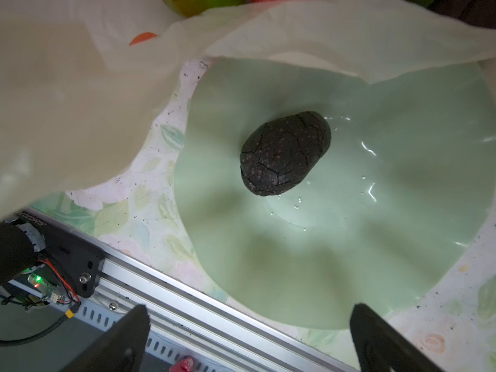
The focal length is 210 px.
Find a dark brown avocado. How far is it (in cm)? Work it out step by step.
Pixel: (285, 152)
Endpoints: (246, 187), (320, 114)
Size in the image = √((320 - 246)² + (187 - 114)²) = 104 px
Physical size ≈ 8.0 cm
Depth = focal length · physical size / size in the image = 210 · 8.0 / 104 = 16.2 cm
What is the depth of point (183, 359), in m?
0.29
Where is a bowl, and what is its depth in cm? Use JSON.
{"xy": [344, 257], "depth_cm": 20.6}
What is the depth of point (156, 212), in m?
0.24
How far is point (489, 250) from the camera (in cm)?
21.2
